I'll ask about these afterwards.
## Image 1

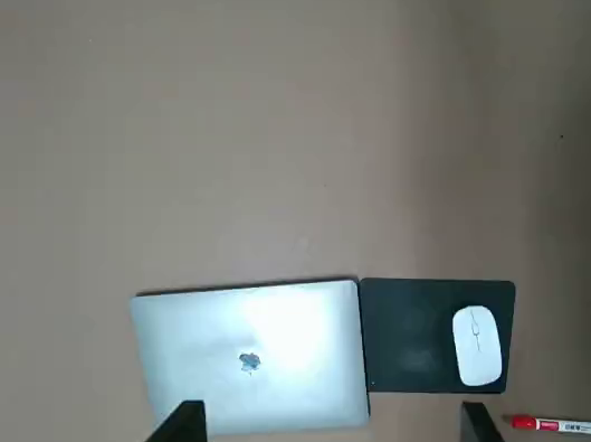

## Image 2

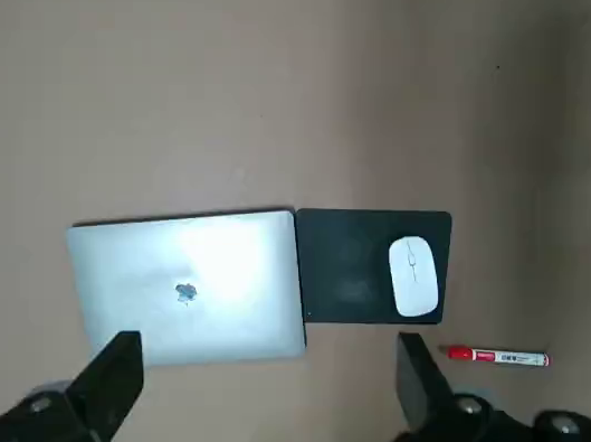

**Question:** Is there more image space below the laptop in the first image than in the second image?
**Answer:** no

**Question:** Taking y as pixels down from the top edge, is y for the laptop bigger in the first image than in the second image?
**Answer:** yes

